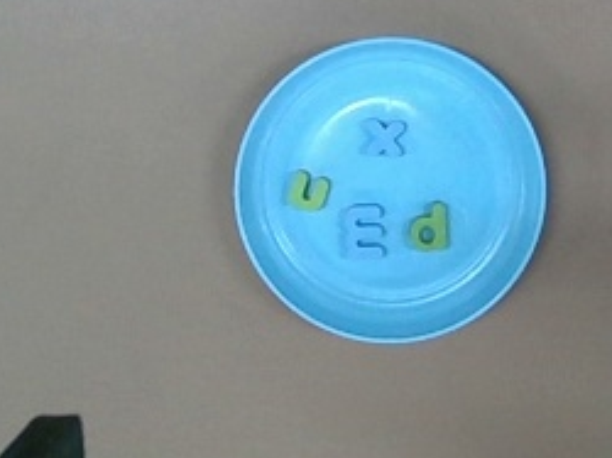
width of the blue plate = 19.9 cm
